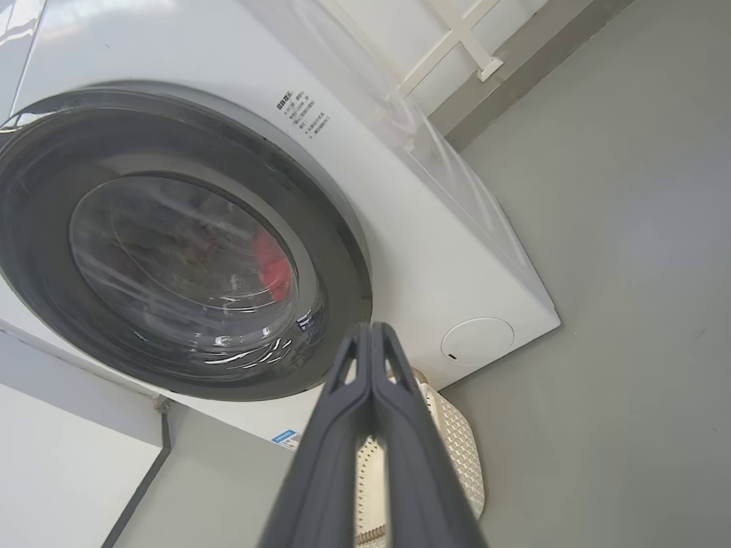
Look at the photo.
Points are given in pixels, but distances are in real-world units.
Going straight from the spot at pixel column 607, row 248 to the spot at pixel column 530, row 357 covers 0.197 metres.
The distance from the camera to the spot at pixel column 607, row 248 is 0.563 metres.
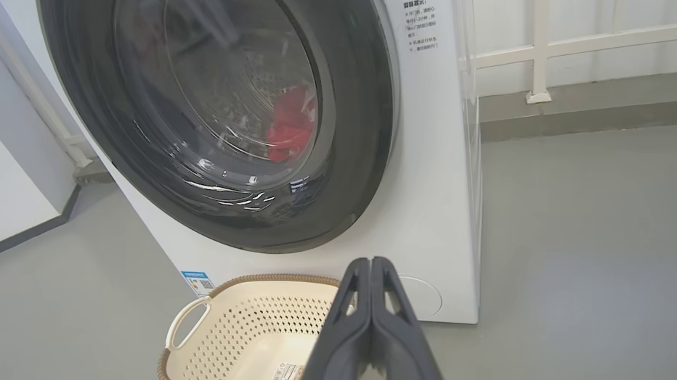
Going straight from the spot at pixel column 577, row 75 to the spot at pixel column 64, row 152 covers 2.118 metres.
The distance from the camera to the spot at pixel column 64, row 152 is 1.691 metres.
